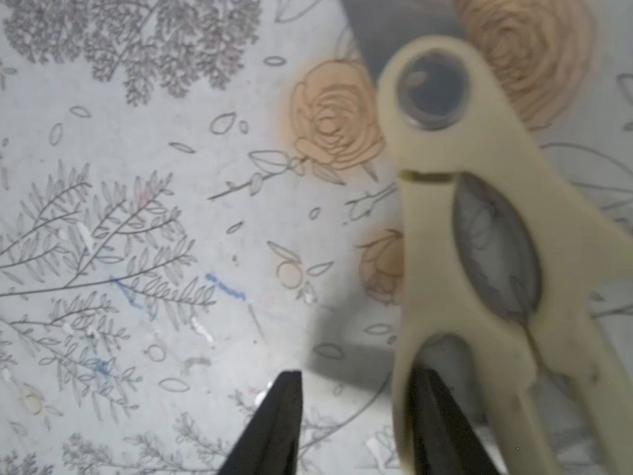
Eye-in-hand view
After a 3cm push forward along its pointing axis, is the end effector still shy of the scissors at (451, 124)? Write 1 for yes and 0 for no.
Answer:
0
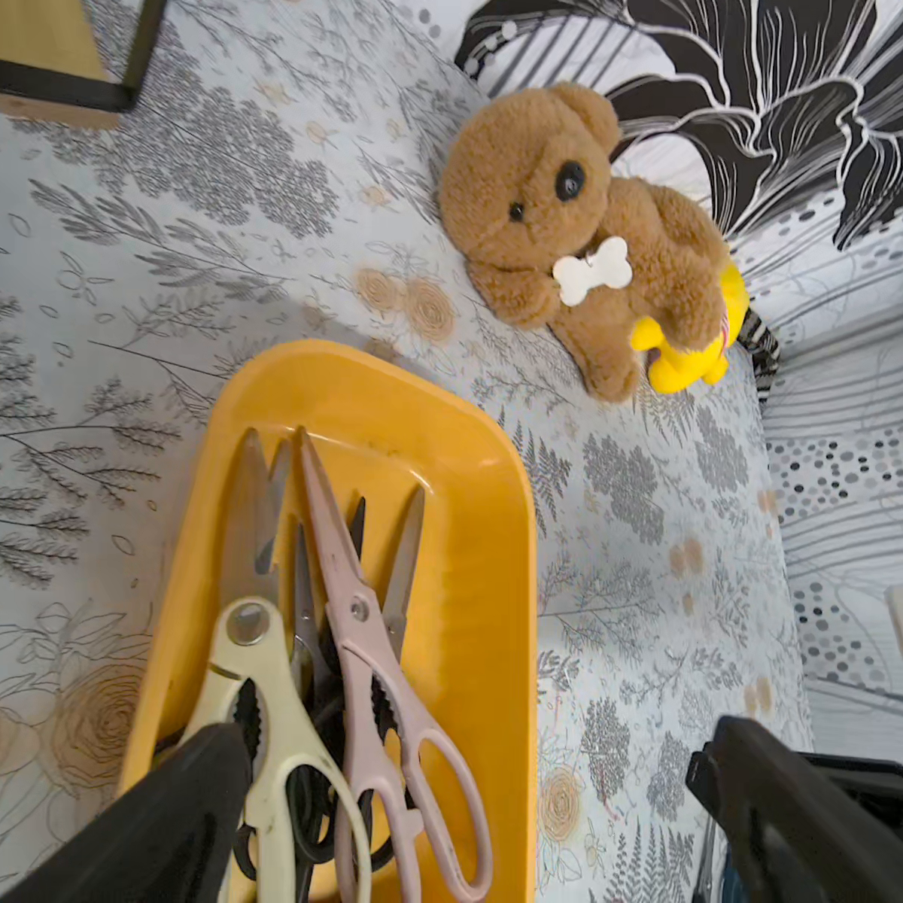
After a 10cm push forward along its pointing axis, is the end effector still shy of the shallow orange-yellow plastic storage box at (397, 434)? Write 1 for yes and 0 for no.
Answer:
1
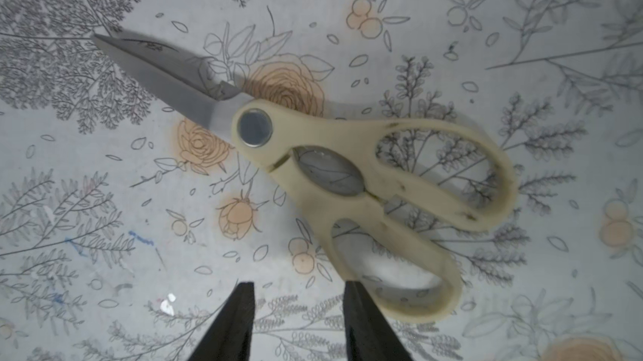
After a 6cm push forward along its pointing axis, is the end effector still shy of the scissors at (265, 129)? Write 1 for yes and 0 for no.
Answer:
0
